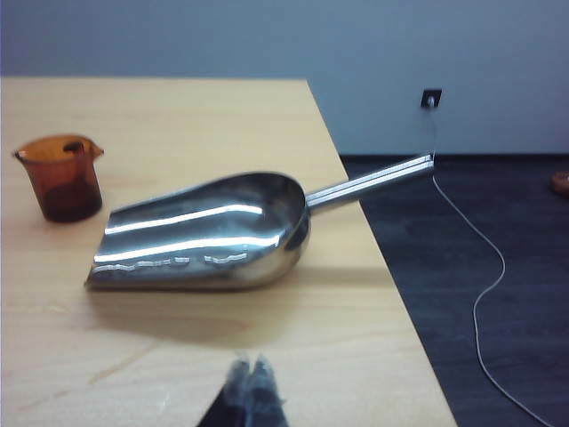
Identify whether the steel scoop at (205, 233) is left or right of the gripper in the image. left
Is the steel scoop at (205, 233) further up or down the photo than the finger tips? up
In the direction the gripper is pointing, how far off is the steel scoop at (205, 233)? 19.9 centimetres
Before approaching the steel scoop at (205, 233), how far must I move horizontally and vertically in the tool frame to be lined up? left: 6.1 centimetres, down: 9.9 centimetres
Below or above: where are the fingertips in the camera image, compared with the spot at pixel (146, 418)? above
